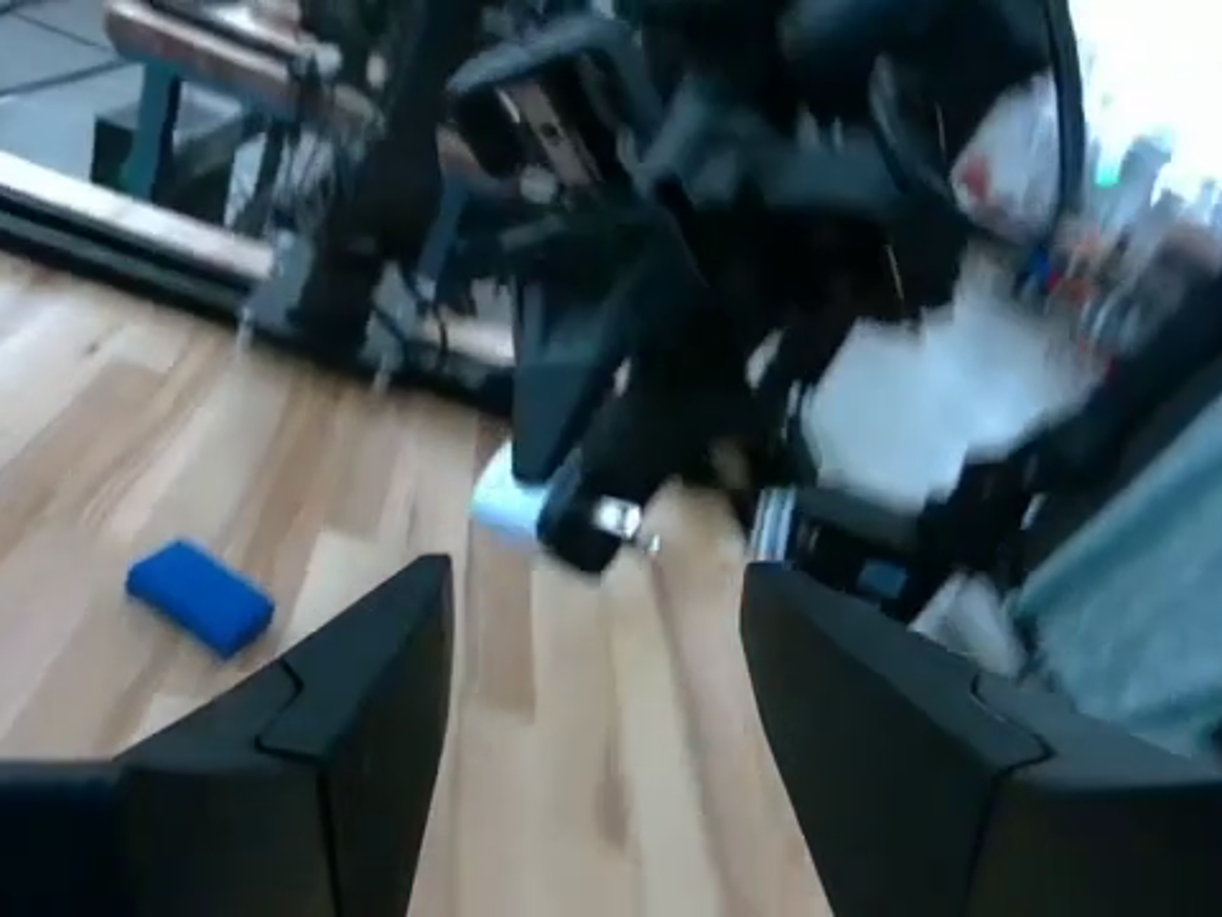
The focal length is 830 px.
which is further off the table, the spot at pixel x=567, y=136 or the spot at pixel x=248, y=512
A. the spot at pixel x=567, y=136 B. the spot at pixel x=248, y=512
A.
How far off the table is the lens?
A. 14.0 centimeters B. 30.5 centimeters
B.
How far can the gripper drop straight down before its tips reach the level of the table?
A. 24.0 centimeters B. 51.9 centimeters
A.
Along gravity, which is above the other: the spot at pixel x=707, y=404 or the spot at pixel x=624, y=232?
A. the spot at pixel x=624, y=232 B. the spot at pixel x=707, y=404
A.
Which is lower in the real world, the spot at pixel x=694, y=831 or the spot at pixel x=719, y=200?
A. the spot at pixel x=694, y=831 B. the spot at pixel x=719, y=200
A.
